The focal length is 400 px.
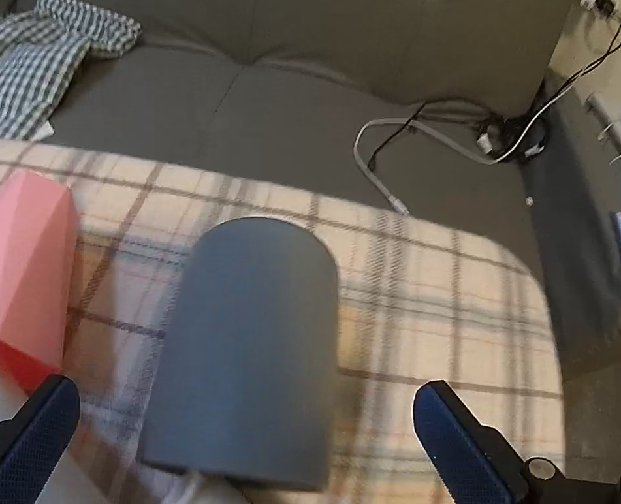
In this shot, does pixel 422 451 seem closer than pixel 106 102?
Yes

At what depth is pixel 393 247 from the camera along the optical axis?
0.25 m

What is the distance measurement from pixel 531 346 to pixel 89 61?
80.8cm

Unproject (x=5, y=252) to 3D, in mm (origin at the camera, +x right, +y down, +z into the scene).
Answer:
(-122, 0, 129)

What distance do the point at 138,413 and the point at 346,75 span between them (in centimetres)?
71.0

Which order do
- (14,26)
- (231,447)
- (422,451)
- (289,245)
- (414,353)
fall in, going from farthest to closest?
(14,26)
(414,353)
(422,451)
(289,245)
(231,447)

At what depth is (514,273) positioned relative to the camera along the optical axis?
26.9cm

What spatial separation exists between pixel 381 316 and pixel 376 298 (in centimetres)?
1.1

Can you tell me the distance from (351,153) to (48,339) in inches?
21.29

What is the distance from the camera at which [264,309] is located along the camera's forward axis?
0.442 ft

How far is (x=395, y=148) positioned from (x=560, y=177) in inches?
12.06

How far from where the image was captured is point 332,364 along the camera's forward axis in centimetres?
14.1

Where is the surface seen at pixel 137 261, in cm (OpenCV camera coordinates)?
(-9.4, 0.5, 20.5)

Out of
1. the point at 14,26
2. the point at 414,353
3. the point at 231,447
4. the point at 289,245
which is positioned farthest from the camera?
the point at 14,26

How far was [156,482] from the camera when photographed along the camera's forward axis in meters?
0.14

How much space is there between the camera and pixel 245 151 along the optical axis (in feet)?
1.85

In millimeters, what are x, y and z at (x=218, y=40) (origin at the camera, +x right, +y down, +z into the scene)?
(-165, -413, 690)

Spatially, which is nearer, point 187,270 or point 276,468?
point 276,468

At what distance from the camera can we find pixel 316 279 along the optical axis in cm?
15.2

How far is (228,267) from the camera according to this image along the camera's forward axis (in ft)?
0.48

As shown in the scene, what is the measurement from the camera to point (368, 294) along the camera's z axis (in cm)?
22.9

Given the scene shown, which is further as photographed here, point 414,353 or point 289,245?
point 414,353

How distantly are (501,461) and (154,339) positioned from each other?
0.537 ft
